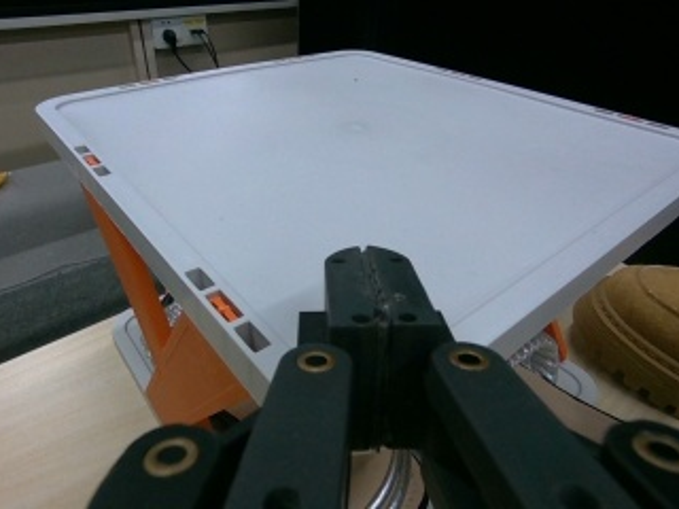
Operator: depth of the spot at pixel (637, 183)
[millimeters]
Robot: 181 mm.
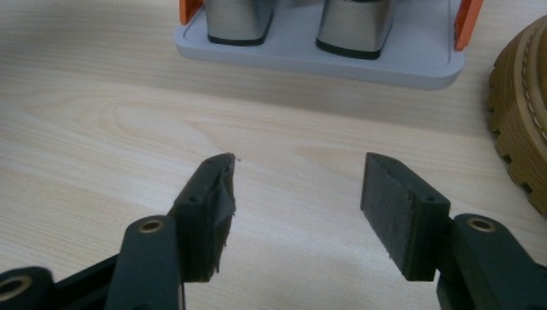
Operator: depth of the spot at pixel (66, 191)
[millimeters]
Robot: 193 mm.
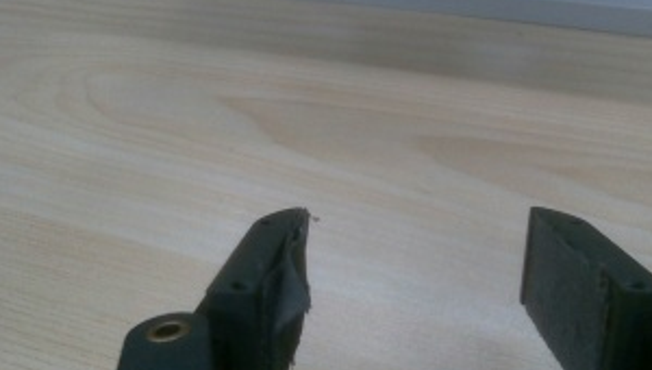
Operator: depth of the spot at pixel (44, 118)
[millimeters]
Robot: 222 mm.
